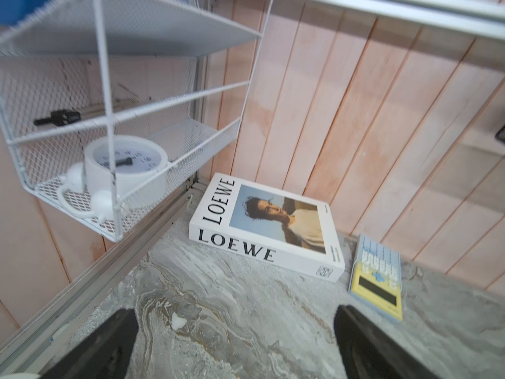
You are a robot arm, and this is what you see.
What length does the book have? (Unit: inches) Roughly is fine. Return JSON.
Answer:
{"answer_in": 10}
